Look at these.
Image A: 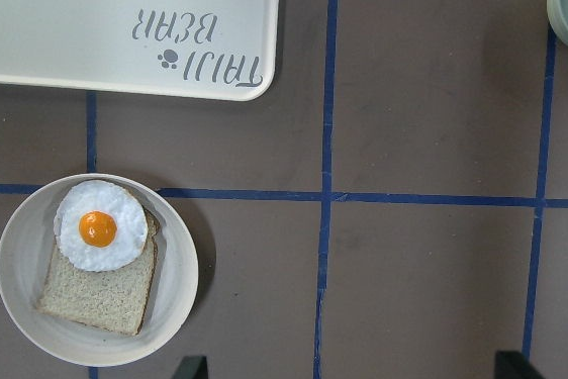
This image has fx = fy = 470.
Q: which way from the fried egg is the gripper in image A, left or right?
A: Right.
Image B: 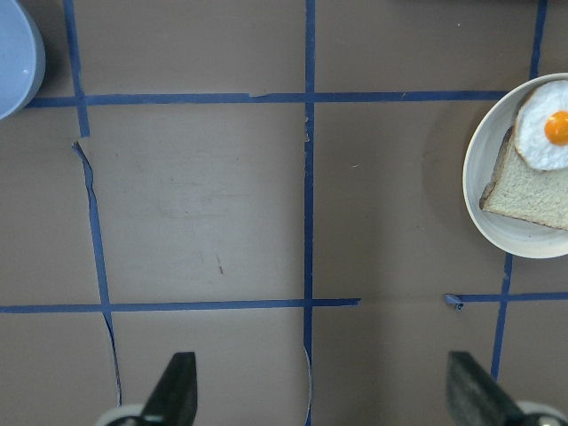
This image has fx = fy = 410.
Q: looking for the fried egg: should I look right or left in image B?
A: Right.
